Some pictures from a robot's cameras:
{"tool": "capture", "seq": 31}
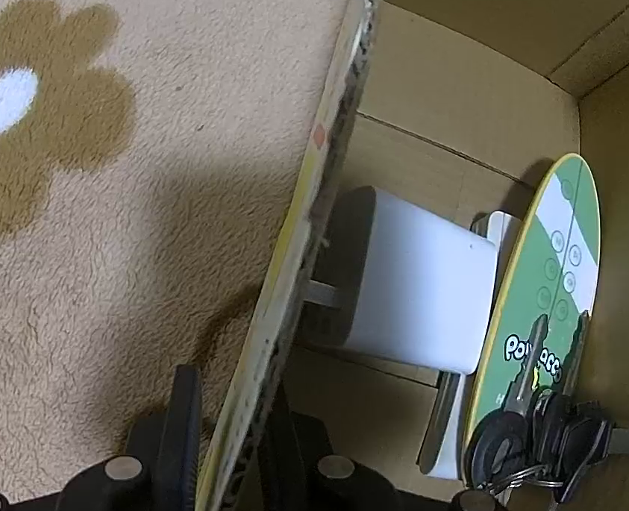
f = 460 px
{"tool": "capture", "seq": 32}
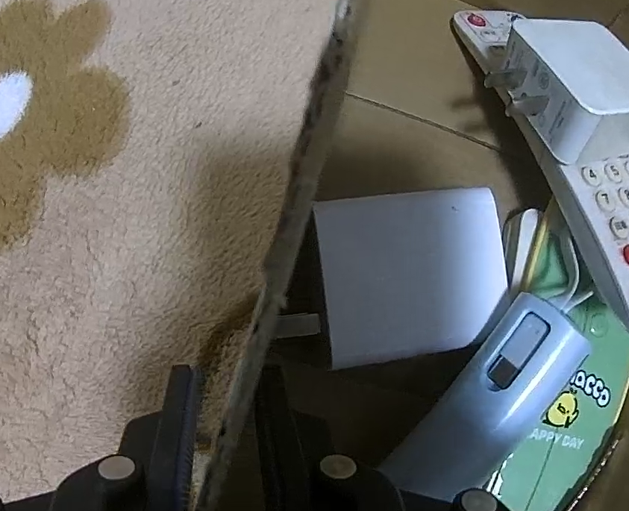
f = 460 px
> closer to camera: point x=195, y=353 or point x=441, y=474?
point x=441, y=474
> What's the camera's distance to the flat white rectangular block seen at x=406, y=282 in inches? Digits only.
5.2
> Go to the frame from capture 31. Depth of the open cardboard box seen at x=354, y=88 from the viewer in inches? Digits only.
2.7
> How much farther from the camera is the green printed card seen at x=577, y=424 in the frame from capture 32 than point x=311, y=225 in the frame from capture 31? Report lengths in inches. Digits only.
2.7
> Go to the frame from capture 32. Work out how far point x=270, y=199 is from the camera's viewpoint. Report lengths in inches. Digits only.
6.2
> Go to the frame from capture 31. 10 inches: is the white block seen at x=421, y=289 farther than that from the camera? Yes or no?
no
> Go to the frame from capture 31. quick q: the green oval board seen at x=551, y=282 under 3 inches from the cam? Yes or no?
no
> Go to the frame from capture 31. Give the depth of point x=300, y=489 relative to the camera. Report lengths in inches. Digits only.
3.0
